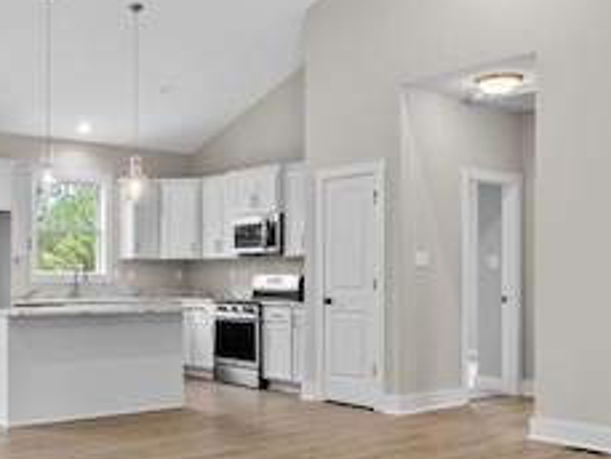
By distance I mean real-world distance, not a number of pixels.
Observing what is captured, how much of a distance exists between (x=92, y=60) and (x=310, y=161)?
226cm

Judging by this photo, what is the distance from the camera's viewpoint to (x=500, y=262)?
8.41 metres

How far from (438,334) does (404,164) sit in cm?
153

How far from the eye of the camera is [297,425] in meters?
6.19

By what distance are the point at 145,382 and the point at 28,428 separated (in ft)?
3.85

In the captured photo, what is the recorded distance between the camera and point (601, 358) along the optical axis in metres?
5.73

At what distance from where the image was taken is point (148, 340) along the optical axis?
266 inches

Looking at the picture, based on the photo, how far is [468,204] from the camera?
770 centimetres

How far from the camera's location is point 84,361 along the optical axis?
6.29 m

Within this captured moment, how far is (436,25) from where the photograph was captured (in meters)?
6.74

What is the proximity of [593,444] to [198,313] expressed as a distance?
454cm

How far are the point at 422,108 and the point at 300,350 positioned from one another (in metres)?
2.53

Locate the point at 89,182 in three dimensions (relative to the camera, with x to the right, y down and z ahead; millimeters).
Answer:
(-2548, -538, 9247)

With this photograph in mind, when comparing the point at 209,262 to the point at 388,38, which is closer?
the point at 388,38

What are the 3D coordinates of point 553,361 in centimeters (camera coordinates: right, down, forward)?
(169, 95, 592)

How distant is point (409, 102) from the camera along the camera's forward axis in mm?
7111

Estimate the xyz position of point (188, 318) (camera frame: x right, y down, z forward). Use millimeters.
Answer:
(-1363, 1029, 9062)

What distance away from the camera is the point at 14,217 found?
8.12 meters

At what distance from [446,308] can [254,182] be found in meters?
2.63
